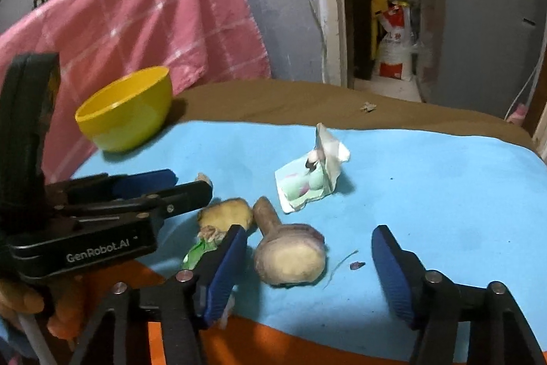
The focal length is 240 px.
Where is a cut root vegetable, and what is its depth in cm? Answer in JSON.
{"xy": [287, 251], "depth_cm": 11.5}
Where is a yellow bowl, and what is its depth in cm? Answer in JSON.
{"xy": [126, 107], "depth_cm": 18.5}
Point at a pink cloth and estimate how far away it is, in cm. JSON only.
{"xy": [134, 24], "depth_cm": 25.7}
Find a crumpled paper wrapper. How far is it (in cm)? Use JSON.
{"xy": [312, 179], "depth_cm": 16.2}
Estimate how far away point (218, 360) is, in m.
0.08
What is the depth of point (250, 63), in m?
0.53
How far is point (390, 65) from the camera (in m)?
1.33
